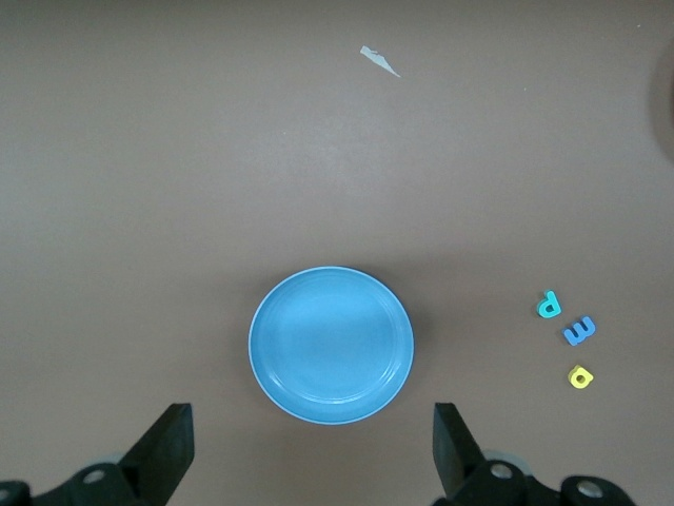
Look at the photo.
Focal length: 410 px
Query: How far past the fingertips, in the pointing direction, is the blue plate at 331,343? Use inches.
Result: Approximately 13.2 in.
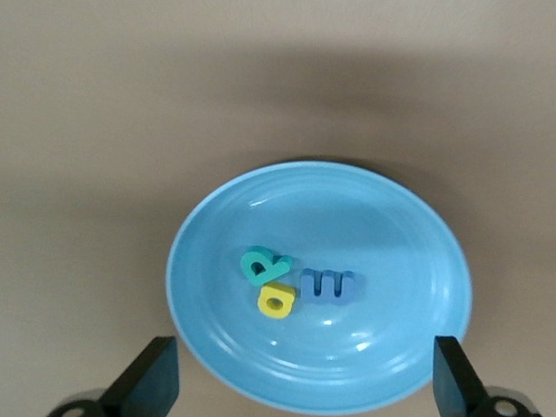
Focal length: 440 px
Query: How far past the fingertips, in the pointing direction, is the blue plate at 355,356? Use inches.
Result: Approximately 5.8 in.
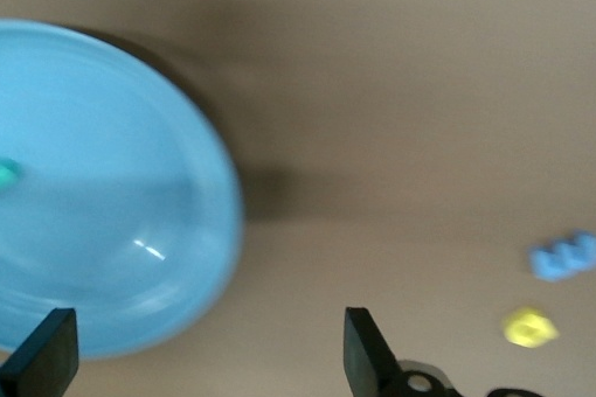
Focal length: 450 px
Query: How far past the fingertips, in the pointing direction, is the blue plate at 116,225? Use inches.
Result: Approximately 3.6 in.
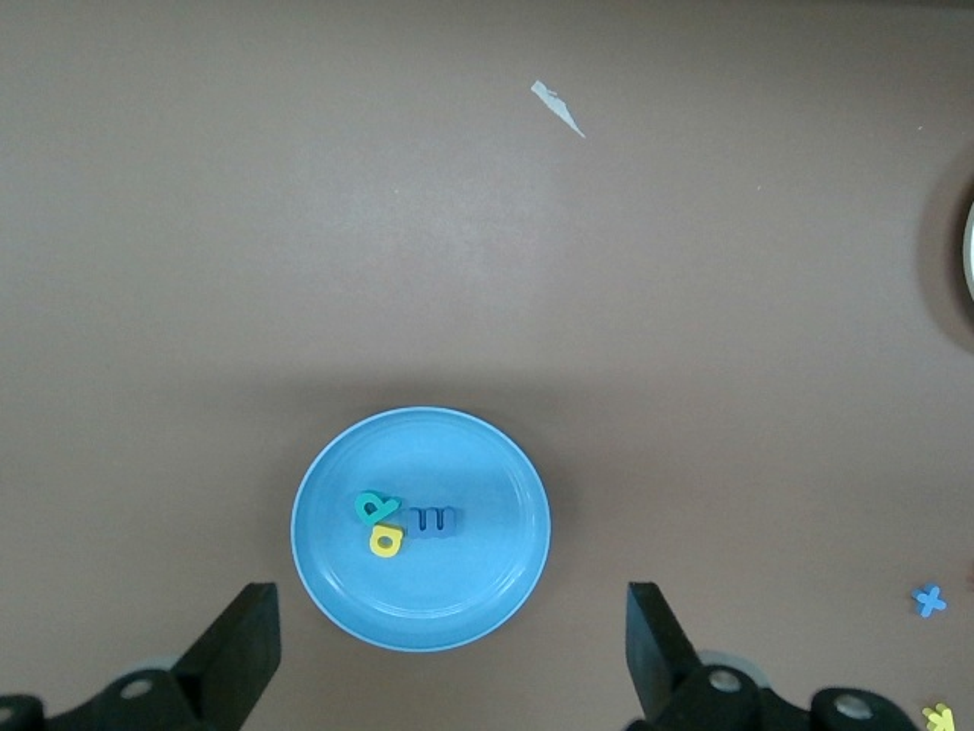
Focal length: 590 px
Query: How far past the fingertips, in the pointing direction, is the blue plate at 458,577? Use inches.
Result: Approximately 11.9 in.
